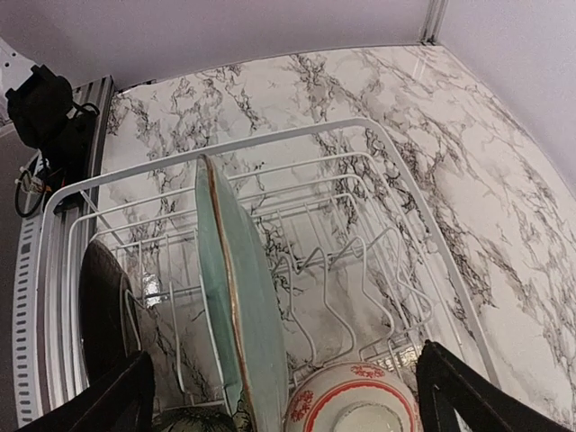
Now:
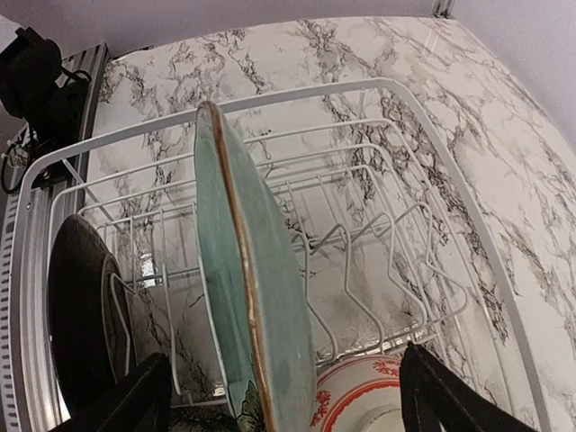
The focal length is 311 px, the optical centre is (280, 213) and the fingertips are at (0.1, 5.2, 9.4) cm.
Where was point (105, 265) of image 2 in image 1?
[122, 283]
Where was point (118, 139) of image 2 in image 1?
[127, 175]
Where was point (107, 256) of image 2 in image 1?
[122, 274]
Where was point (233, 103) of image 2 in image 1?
[228, 144]
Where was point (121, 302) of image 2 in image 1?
[133, 316]
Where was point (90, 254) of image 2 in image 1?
[108, 272]
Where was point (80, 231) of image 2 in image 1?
[99, 253]
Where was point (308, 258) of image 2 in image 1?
[293, 278]
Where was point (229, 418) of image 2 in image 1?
[226, 416]
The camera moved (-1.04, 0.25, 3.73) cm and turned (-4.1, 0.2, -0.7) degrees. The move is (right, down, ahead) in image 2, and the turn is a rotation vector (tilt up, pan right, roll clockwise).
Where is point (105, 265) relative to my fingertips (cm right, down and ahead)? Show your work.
Match in image 1: (122, 283)
Lens distortion: large, but it has little effect on this depth
With the camera's turn undone = (122, 283) rotated by (4.1, -0.2, 0.7) degrees = (122, 258)
Shift in x = 122 - 105 = 17 px
Pixels from centre = 122 - 280 = -158 px
Depth = (focal length × move right - pixels from centre × move ahead) / shift = (311 × (-1.04) - (-158) × 3.73) / 17 = (-323.44 - (-589.34)) / 17 = 265.9 / 17 = 15.6 cm
Right of the camera ≈ -10.0 cm
Down from the camera ≈ 3.0 cm
From the fingertips = (right, down, depth) - fingertips = (-10.0, 3.0, 15.6) - (0.1, 5.2, 9.4) = (-10.1, -2.2, 6.2) cm
Between the fingers? no
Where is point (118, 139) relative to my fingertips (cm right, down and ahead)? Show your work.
Match in image 1: (127, 175)
Lens distortion: too large to triangulate
Depth ≈ 20.0 cm
Right of the camera ≈ -11.8 cm
Down from the camera ≈ -5.4 cm
From the fingertips = (right, down, depth) - fingertips = (-11.8, -5.4, 20.0) - (0.1, 5.2, 9.4) = (-11.9, -10.6, 10.6) cm
Between the fingers? no
